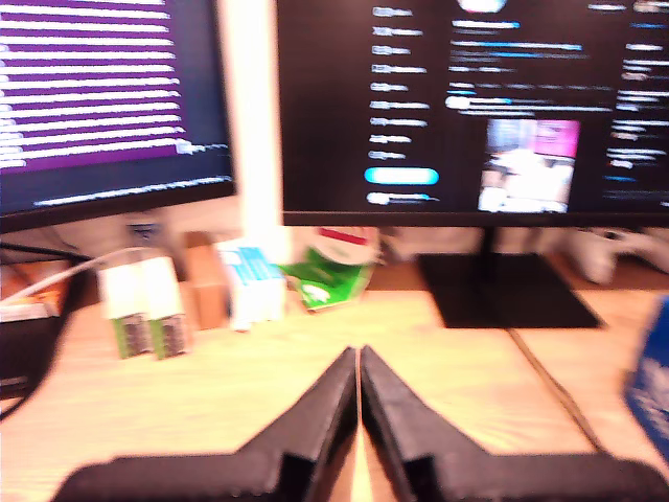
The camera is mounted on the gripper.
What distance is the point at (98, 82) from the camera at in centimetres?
43.1 cm.
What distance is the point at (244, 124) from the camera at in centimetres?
55.4 cm.
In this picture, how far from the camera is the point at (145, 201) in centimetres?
48.9 cm.
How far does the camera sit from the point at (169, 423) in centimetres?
39.4 cm.
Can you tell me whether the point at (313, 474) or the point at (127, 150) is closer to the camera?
The point at (313, 474).
